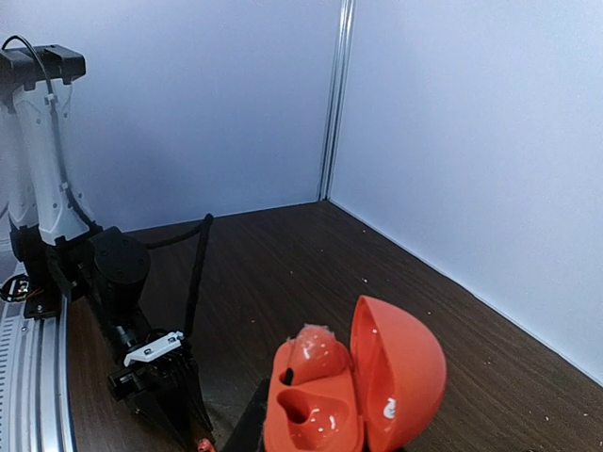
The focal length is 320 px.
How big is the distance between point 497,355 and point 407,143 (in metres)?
0.50

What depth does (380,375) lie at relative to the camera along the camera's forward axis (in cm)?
6.3

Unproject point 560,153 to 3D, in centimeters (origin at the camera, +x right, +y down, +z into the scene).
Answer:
(43.7, -12.2, 42.0)

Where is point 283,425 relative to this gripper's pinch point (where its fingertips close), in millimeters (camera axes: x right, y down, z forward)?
(-7, -7, -27)

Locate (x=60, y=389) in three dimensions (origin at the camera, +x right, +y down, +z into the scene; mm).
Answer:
(-310, 210, 283)

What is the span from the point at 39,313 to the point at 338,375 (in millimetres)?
532

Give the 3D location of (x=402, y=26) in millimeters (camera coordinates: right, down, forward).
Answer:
(232, -472, 642)

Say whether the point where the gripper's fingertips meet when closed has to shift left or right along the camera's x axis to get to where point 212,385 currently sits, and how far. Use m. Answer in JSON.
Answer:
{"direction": "left", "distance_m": 0.118}

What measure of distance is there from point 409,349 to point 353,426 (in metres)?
0.02

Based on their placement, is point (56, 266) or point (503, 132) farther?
point (503, 132)

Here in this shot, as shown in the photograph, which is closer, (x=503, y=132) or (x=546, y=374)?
(x=546, y=374)

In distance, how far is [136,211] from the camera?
2.316 feet

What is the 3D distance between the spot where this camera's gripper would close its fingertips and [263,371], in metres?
0.33

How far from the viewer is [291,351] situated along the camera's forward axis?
8.0 cm

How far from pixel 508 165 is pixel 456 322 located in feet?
1.00

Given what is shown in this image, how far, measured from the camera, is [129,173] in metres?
0.66

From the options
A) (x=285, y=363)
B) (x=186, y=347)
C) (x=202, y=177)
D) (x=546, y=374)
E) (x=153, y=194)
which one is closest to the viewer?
(x=285, y=363)

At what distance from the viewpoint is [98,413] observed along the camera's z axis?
0.900 ft

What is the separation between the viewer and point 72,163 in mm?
282

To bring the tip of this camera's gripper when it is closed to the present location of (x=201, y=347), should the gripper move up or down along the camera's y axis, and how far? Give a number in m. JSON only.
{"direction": "down", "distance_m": 0.118}

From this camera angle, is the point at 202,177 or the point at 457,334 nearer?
the point at 457,334

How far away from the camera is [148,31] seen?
54.3cm

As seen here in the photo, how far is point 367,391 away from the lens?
65 millimetres

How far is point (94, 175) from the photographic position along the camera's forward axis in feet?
2.01

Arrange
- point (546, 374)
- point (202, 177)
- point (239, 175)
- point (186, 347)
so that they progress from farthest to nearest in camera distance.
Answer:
point (239, 175), point (202, 177), point (546, 374), point (186, 347)

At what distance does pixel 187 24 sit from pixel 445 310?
2.605ft

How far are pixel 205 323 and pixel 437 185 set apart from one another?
53.9 centimetres
